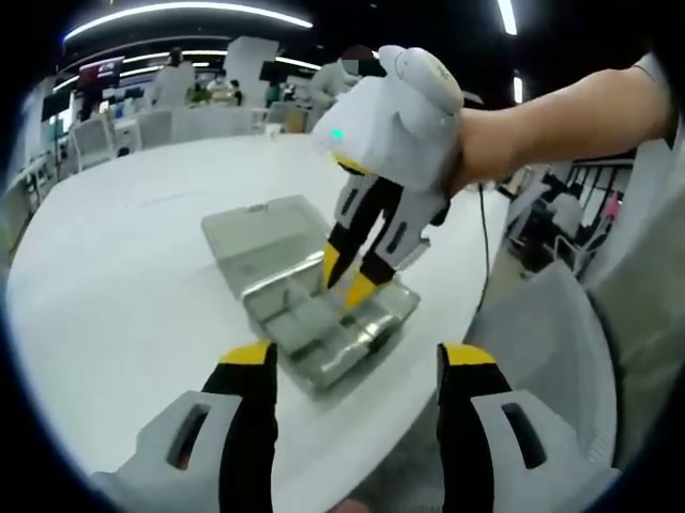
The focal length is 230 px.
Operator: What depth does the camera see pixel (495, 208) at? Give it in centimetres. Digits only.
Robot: 95.5
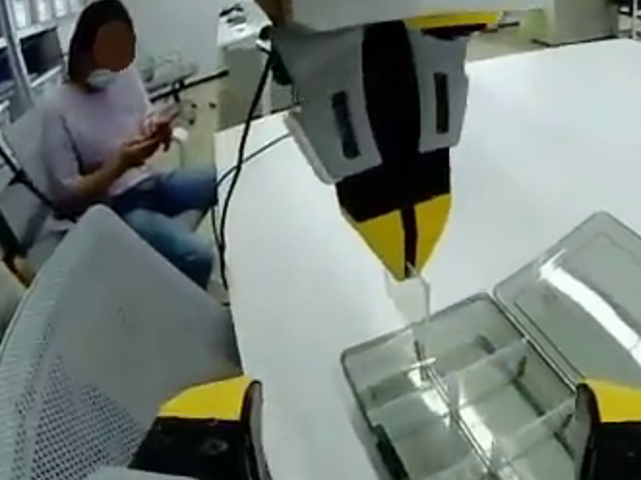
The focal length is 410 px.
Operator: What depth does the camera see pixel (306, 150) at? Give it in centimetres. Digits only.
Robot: 15.7
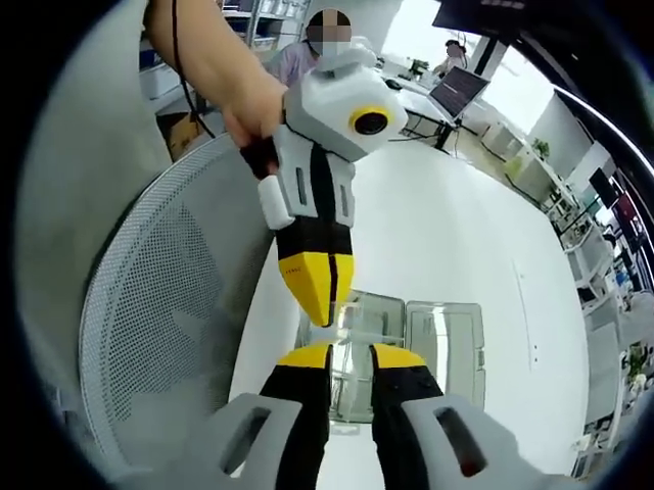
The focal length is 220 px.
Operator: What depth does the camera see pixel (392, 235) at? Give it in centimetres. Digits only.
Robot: 39.4
